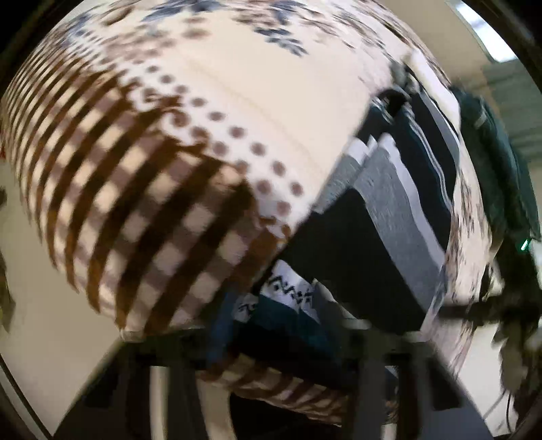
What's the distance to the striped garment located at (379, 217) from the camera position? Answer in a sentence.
Seen from the camera, the striped garment located at (379, 217) lies at a depth of 18.7 cm.

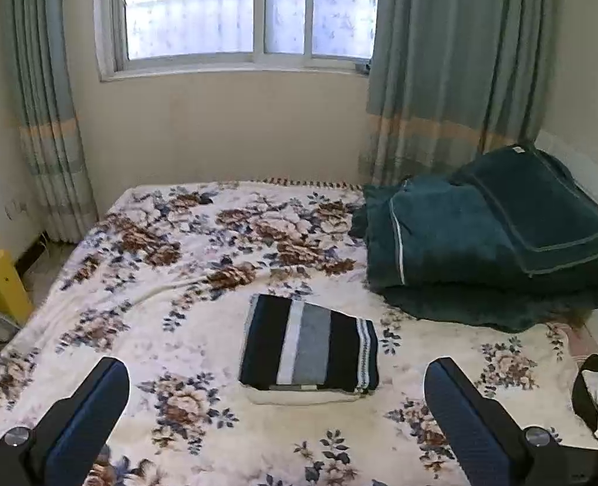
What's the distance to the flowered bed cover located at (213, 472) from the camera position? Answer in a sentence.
Seen from the camera, the flowered bed cover located at (213, 472) lies at a depth of 57.6 cm.

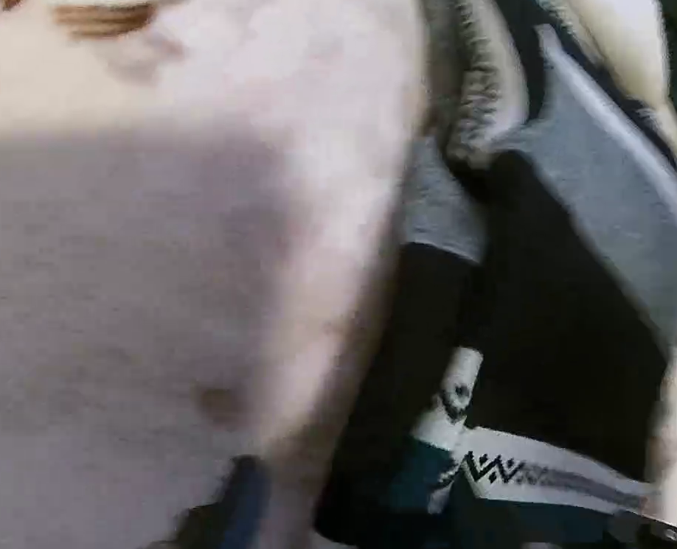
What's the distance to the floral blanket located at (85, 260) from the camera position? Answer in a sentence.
Seen from the camera, the floral blanket located at (85, 260) lies at a depth of 8.3 cm.

